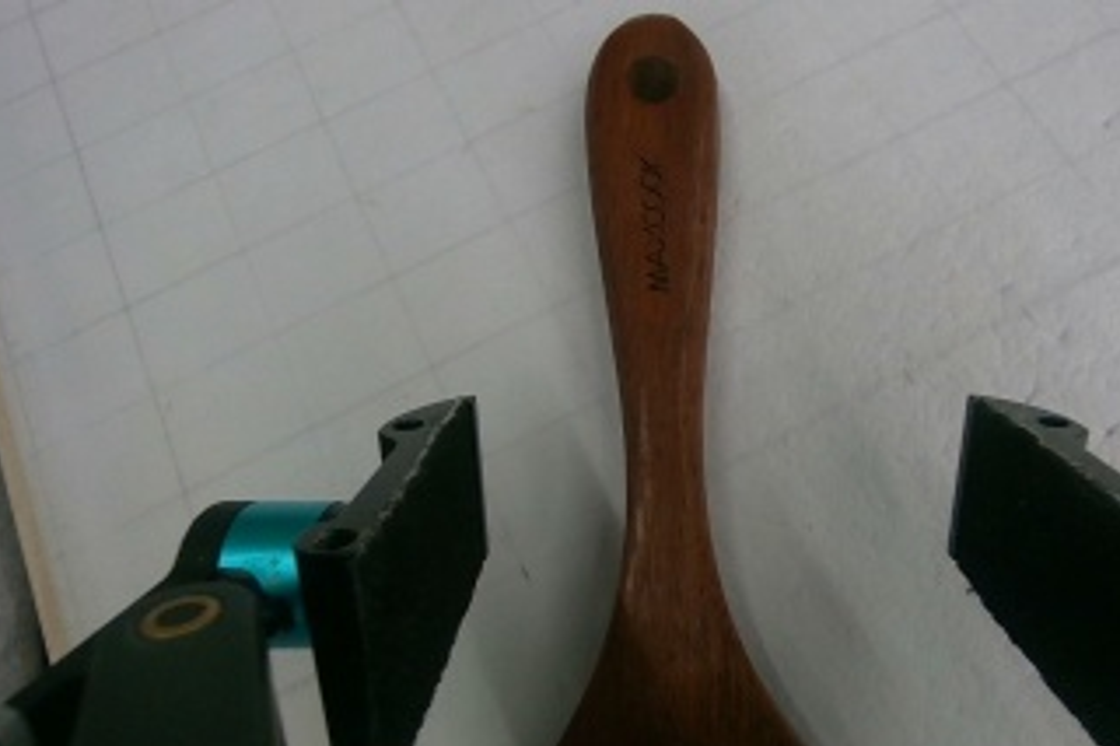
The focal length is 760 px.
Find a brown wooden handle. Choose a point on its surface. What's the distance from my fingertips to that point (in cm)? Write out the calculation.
Where the fingertips would meet: pixel (700, 463), depth ~ 11.2 cm
Brown wooden handle: pixel (652, 85), depth ~ 13.0 cm
Ahead = object depth - fingertip depth = 13.0 - 11.2 = 1.8 cm
Right of the fingertips ~ -0.7 cm
Down from the fingertips ~ -6.4 cm
Straight-line distance = sqrt(ahead**2 + right**2 + down**2) = sqrt(1.8**2 + (-0.7)**2 + (-6.4)**2) = 6.7 cm
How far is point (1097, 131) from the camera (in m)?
0.138
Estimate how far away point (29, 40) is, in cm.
16.5
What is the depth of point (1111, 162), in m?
0.136
